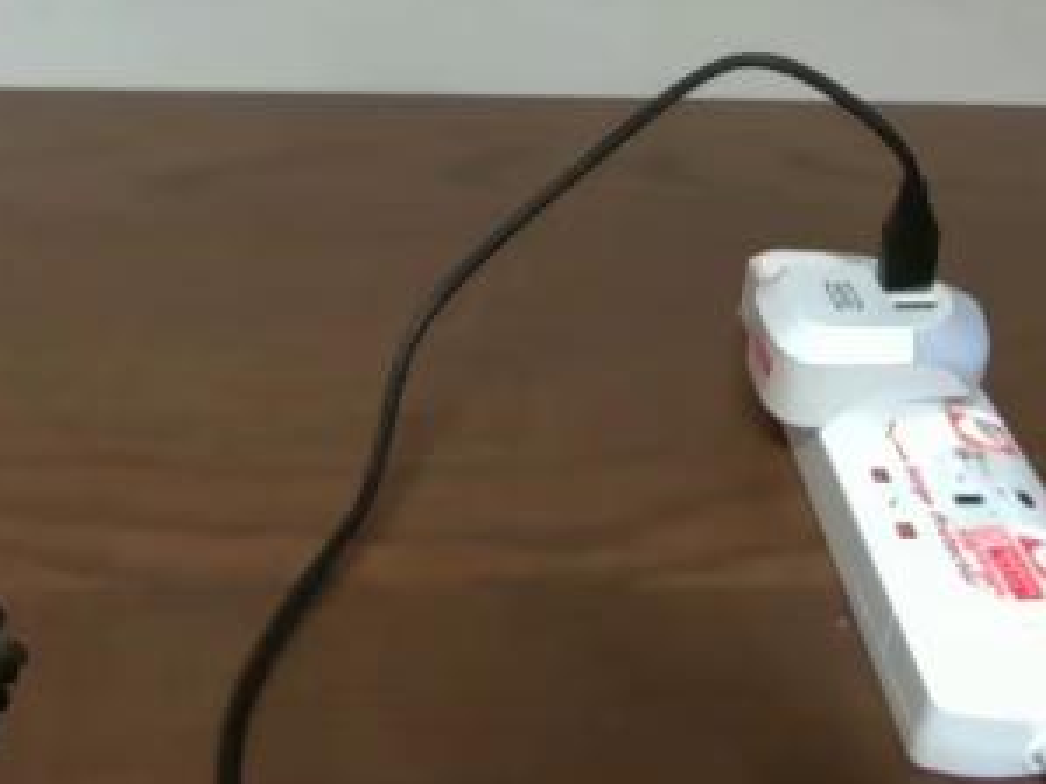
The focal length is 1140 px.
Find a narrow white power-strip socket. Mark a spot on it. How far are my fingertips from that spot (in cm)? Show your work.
Where the fingertips would meet: pixel (533, 684), depth ≈ 9.5 cm
Narrow white power-strip socket: pixel (991, 621), depth ≈ 27.9 cm
Forward = object depth - fingertip depth = 27.9 - 9.5 = 18.4 cm
Right of the fingertips ≈ 11.3 cm
Down from the fingertips ≈ 5.2 cm
Total distance = √(forward² + right² + down²) = √(18.4² + 11.3² + 5.2²) = 22.2 cm
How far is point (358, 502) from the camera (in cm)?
33.8
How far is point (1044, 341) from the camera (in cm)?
42.1
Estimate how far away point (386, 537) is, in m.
0.330
